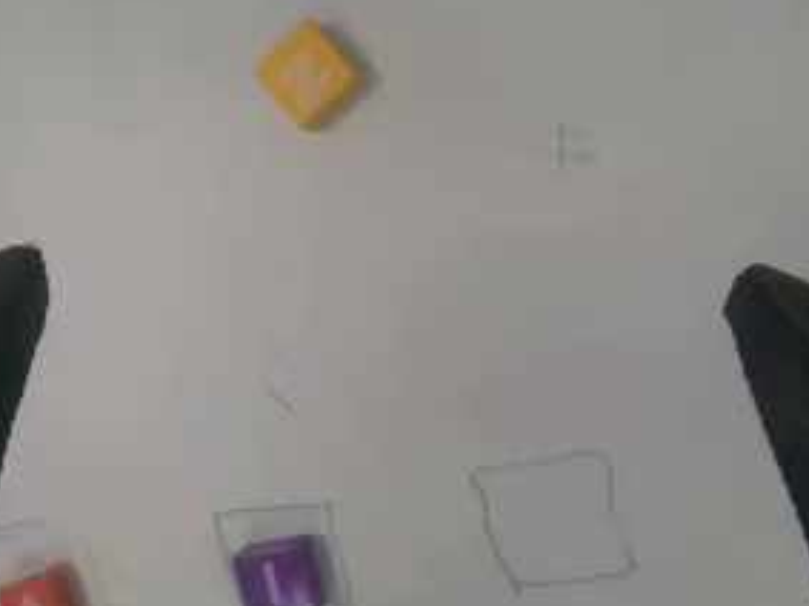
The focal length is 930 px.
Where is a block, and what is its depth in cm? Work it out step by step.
Position in the image: (304, 72)
Endpoints: (277, 45), (339, 108)
Apparent size = √((339 - 277)² + (108 - 45)²) = 88 px
True size ≈ 3.3 cm
Distance = focal length × true size / apparent size = 930 × 3.3 / 88 = 34.9 cm
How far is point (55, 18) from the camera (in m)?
0.390
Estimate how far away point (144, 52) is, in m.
0.379
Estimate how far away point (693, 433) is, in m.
0.330
